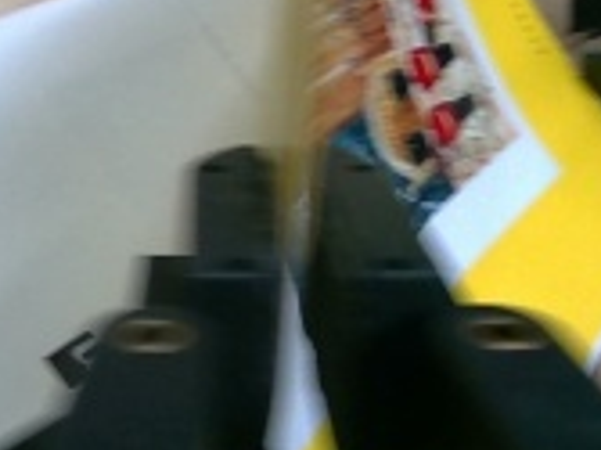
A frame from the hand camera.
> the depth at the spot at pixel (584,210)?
Looks like 246 mm.
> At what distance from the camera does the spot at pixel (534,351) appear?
75 mm from the camera.
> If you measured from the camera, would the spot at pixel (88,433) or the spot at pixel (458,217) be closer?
Closer: the spot at pixel (88,433)
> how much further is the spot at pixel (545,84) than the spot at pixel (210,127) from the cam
Around 60 mm, I think.
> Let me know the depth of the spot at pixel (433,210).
Depth: 215 mm.
